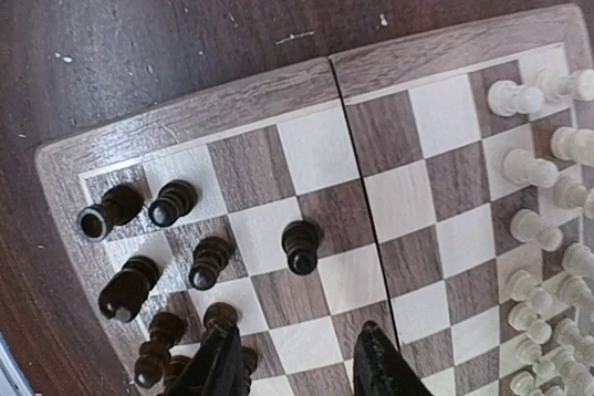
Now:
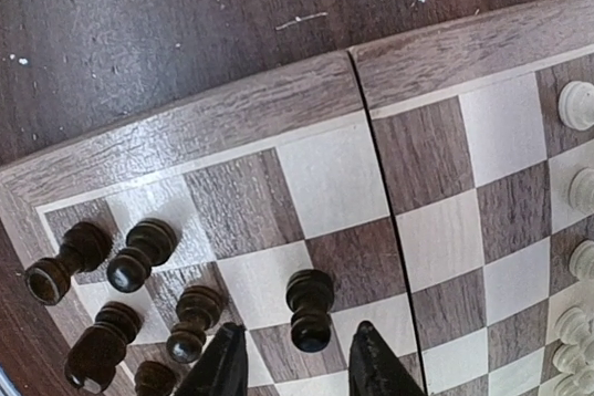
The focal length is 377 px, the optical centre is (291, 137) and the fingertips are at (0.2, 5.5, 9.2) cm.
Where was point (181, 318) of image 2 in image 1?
[199, 258]
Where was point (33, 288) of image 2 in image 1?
[83, 227]
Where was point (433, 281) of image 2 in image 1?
[395, 234]
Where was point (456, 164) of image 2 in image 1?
[408, 140]
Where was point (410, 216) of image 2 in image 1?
[375, 179]
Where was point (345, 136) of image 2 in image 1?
[326, 117]
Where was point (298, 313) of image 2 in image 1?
[292, 245]
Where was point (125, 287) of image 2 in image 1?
[161, 222]
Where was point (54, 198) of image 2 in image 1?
[96, 166]
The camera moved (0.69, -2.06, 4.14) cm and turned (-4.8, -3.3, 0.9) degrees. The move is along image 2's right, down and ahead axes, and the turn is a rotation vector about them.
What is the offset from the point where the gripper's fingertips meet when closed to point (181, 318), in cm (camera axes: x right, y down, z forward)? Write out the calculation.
Match in image 1: (199, 258)
Lens distortion: too large to triangulate
Depth by eye ≈ 10.8 cm
Right of the camera ≈ -3.5 cm
Down from the camera ≈ 5.8 cm
From the fingertips = (right, down, depth) - fingertips = (-3.5, 5.8, 10.8) - (0.2, 5.5, 9.2) = (-3.7, 0.3, 1.6) cm
Is that point where the fingertips would close? maybe
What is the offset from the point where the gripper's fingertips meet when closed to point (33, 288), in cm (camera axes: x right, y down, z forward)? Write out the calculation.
Match in image 1: (83, 227)
Lens distortion: too large to triangulate
Depth by eye ≈ 8.7 cm
Right of the camera ≈ -7.6 cm
Down from the camera ≈ 4.5 cm
From the fingertips = (right, down, depth) - fingertips = (-7.6, 4.5, 8.7) - (0.2, 5.5, 9.2) = (-7.8, -1.0, -0.5) cm
Is that point where the fingertips would close? no
